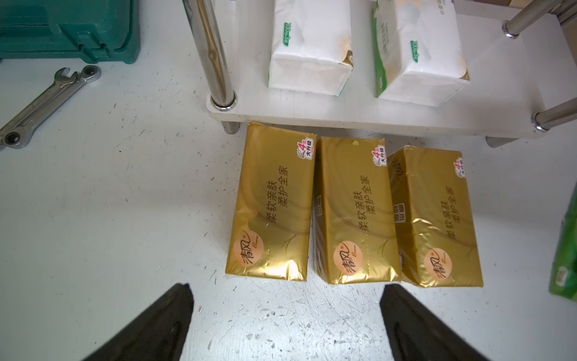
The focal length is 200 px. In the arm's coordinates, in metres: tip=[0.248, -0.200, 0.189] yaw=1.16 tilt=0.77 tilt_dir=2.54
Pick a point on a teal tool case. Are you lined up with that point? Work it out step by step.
Teal tool case: at (89, 30)
Going straight down, the gripper lands at: (268, 267)
Gap right in the picture ≈ -0.228 m
Gap up in the picture ≈ 0.260 m
Picture right, in the arm's axes = (cos(yaw), sin(yaw)) = (cos(1.16), sin(1.16)) = (0.399, 0.917)
Picture up, in the arm's axes = (-sin(yaw), cos(yaw)) = (-0.917, 0.399)
Move = gap right · picture right + gap up · picture up = -0.228 · (0.399, 0.917) + 0.260 · (-0.917, 0.399) = (-0.329, -0.105) m
Target = tip + move = (0.248, -0.200) + (-0.329, -0.105) = (-0.081, -0.305) m
Length of the move = √((-0.329)² + (-0.105)²) = 0.345 m
Lined up (within 0.02 m)? 0.345 ≥ 0.02, so no
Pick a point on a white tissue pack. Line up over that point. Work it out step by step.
White tissue pack: at (311, 53)
Going straight down, the gripper lands at: (268, 267)
Gap right in the picture ≈ 0.035 m
Gap up in the picture ≈ 0.193 m
Picture right, in the arm's axes = (cos(yaw), sin(yaw)) = (cos(1.16), sin(1.16)) = (0.399, 0.917)
Picture up, in the arm's axes = (-sin(yaw), cos(yaw)) = (-0.917, 0.399)
Move = gap right · picture right + gap up · picture up = 0.035 · (0.399, 0.917) + 0.193 · (-0.917, 0.399) = (-0.163, 0.109) m
Target = tip + move = (0.248, -0.200) + (-0.163, 0.109) = (0.085, -0.091) m
Length of the move = √((-0.163)² + 0.109²) = 0.196 m
Lined up before moving (within 0.02 m)? 0.196 ≥ 0.02, so no
